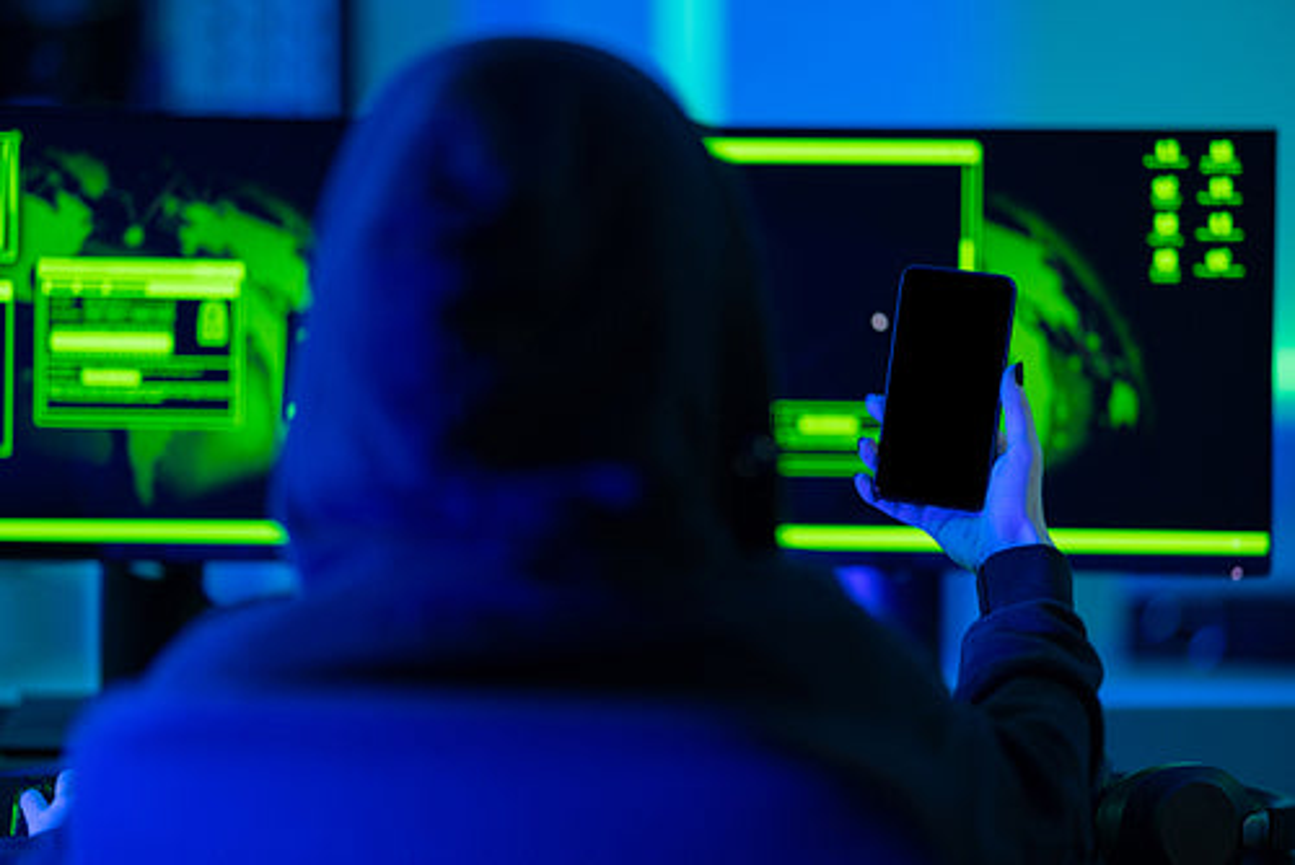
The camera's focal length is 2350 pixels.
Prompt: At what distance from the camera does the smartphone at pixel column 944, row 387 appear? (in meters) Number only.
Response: 1.666

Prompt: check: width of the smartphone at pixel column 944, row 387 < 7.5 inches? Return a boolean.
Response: True

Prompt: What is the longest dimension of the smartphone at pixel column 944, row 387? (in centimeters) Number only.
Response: 16.7

